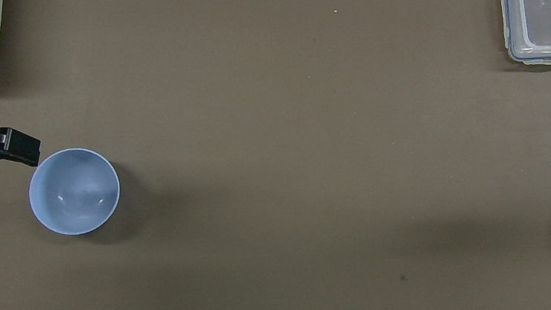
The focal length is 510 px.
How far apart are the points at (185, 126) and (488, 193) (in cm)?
52.1
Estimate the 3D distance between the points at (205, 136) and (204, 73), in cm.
11.0
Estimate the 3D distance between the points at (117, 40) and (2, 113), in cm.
23.0
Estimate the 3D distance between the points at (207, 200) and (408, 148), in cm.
34.6
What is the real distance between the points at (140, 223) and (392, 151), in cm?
43.7
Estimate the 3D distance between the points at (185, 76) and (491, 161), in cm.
53.7
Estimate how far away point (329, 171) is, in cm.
85.0
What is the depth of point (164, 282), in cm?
83.8
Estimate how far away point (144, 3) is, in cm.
89.0
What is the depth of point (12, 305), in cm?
82.1
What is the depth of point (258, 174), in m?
0.853
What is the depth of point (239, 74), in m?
0.876
